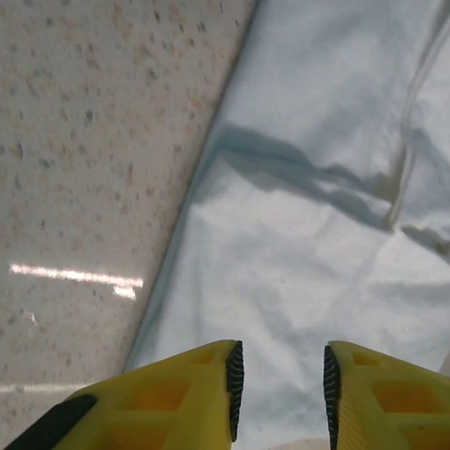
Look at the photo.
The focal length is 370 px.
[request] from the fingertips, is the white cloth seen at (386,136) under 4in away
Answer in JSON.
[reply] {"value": false}
